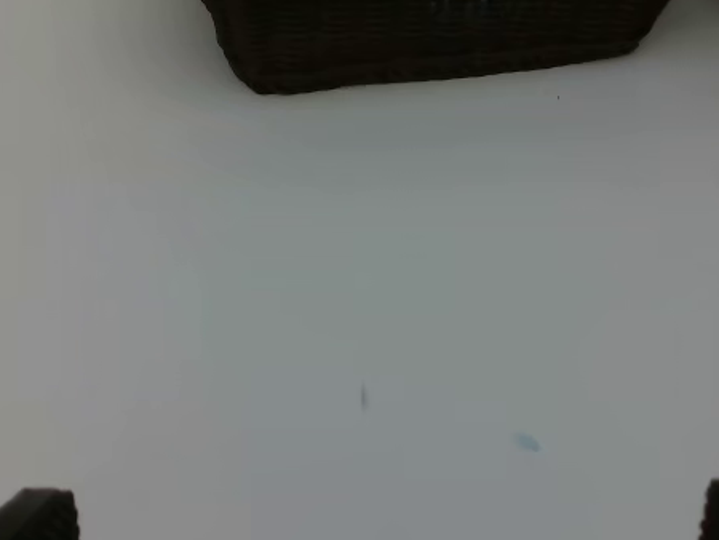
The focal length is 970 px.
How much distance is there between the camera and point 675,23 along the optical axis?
0.572 metres

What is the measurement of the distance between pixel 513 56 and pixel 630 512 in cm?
24.9

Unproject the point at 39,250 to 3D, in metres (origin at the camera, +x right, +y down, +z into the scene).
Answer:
(-0.145, -0.009, 0.442)

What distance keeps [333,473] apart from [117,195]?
179mm

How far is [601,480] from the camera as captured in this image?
1.255 feet

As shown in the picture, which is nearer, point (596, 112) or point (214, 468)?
point (214, 468)

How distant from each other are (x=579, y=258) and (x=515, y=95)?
116mm

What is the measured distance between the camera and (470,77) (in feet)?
1.729

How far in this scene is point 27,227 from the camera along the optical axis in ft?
1.478

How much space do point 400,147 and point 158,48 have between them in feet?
0.494

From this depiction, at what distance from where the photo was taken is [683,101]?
0.527 m

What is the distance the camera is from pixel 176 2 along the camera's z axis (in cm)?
56.8

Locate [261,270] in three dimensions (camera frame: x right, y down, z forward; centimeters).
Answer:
(-4.5, 0.0, 44.0)

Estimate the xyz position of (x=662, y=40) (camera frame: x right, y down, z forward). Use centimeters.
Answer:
(17.3, -13.1, 56.0)

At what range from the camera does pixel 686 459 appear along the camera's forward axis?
39.0cm

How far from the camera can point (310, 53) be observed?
1.581 ft

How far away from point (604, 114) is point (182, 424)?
280mm

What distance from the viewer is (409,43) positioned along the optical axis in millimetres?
487

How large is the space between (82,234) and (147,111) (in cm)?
8.9
